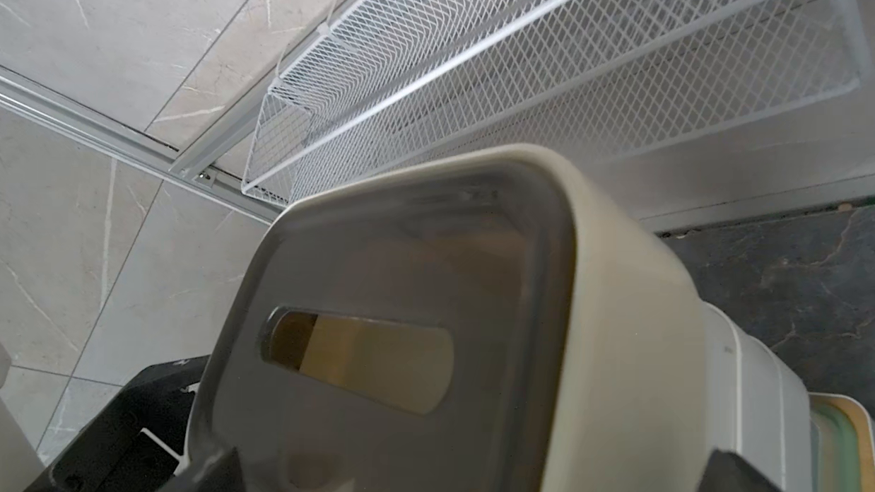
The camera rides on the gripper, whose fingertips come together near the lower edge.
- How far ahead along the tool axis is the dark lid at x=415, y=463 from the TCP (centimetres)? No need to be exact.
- roughly 1cm
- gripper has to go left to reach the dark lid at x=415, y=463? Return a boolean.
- true
